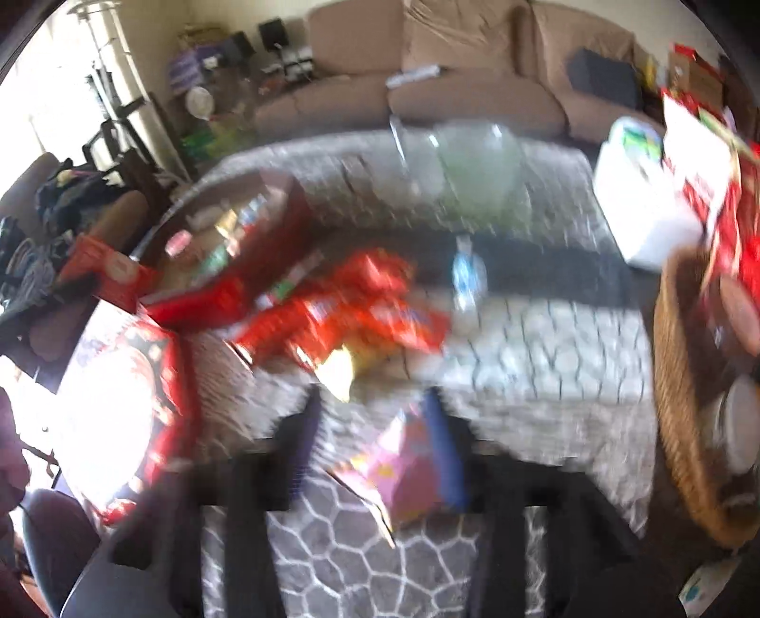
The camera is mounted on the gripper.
(1) Planning a pinch grasp on the red snack packet @ (418, 329): how wide is it in m?
Solution: 0.033
(2) Looking at this photo, what's the depth of the red snack packet @ (418, 329) in m?
Solution: 0.233
(3) How long does the red snack packet @ (418, 329) measure from end to end in m?
Solution: 0.073
